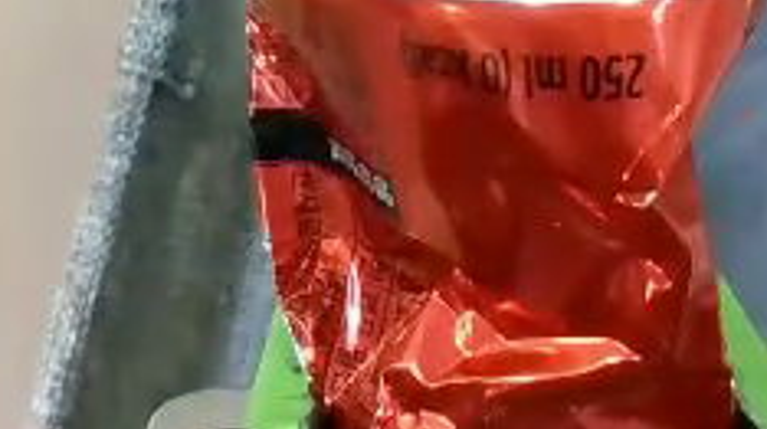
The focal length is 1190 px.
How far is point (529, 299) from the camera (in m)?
0.111
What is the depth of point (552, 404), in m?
0.110
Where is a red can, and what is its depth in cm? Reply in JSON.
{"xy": [506, 8], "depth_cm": 10.1}
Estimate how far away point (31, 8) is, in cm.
33.6
